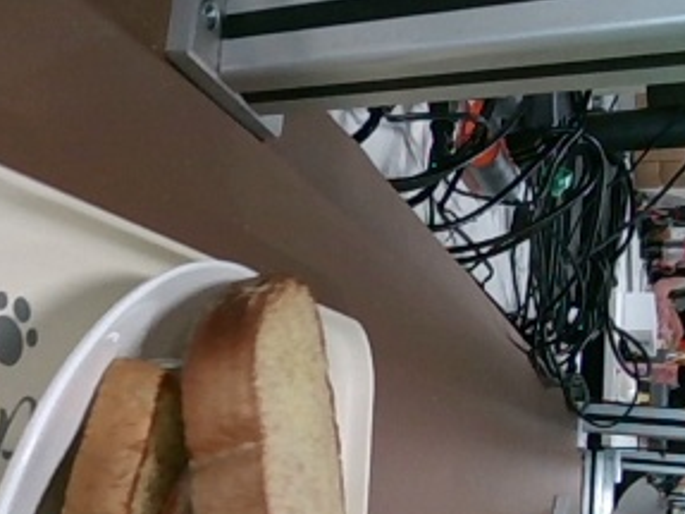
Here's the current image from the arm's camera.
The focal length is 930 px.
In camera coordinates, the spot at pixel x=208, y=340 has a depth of 9.0 inches.
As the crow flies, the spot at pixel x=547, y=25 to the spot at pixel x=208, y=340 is 5.9 inches.
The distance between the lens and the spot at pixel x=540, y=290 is 40.3 inches.
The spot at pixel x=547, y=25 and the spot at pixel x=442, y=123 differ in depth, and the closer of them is the spot at pixel x=547, y=25.
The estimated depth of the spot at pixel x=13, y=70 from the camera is 9.5 inches.
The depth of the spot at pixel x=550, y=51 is 12.0 inches.
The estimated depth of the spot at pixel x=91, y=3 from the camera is 10.9 inches.
